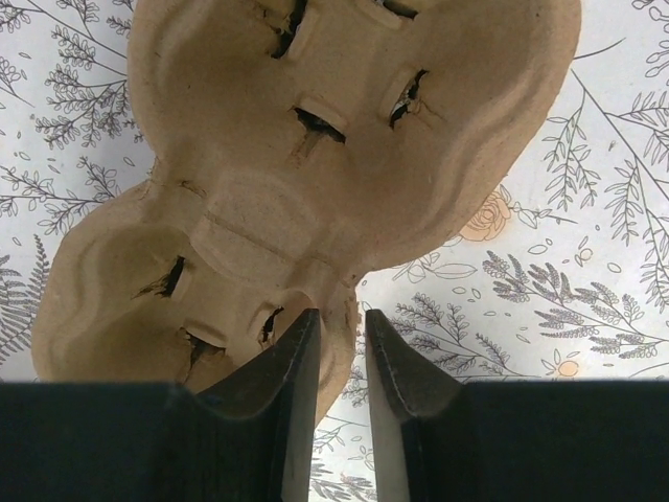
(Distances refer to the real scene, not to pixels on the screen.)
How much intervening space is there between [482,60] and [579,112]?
0.303 feet

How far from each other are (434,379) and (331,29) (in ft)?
0.368

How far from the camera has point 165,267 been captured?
0.529 feet

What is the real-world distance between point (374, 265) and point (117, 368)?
0.102 metres

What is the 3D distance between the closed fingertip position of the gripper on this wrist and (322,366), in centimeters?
2.0

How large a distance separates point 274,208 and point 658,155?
170 mm

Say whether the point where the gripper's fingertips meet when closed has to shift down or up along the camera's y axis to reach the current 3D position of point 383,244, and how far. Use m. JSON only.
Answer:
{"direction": "up", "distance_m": 0.022}

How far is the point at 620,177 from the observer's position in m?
0.195

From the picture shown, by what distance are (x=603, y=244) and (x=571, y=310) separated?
0.122 ft

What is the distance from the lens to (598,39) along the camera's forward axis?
0.573 feet

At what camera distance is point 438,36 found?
13.2 cm

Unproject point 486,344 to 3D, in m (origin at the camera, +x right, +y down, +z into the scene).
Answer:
(0.081, 0.050, 0.234)

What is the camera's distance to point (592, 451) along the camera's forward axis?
1.19 inches

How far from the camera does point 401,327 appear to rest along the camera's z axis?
0.234 m

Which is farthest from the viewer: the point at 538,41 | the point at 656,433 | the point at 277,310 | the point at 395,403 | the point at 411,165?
the point at 277,310

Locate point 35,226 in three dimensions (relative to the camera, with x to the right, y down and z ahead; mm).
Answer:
(-149, -12, 228)

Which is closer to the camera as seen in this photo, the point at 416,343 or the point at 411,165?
the point at 411,165

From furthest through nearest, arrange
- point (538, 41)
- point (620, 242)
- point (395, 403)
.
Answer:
point (620, 242) → point (538, 41) → point (395, 403)

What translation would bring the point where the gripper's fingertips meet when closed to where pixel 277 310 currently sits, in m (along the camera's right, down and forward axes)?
(-0.024, 0.001, 0.016)

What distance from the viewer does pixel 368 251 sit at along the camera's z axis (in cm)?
14.1

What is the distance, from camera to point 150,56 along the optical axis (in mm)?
129

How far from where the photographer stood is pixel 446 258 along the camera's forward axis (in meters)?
0.217

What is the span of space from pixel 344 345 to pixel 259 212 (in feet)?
0.170

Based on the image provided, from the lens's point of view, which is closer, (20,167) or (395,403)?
(395,403)

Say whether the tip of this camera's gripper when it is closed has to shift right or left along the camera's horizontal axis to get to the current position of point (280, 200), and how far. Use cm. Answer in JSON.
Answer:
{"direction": "left", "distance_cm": 2.0}

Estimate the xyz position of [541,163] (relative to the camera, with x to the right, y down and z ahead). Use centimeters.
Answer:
(9.2, -3.9, 19.6)
